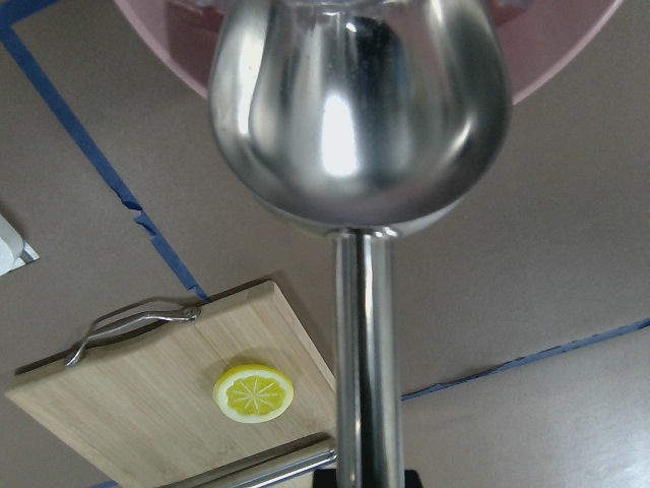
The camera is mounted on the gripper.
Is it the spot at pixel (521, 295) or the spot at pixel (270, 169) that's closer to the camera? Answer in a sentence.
The nearer one is the spot at pixel (270, 169).

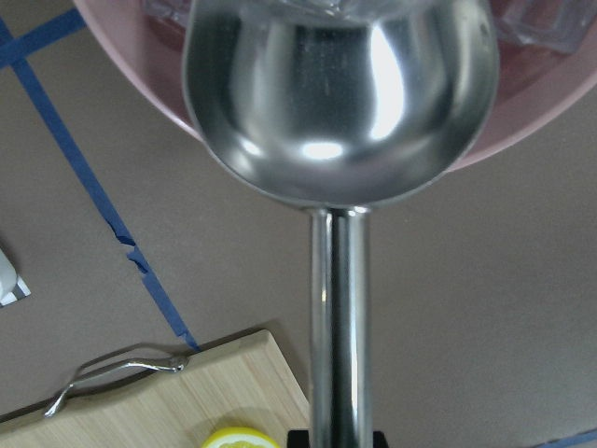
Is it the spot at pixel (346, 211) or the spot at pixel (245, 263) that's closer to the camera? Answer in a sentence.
The nearer one is the spot at pixel (346, 211).

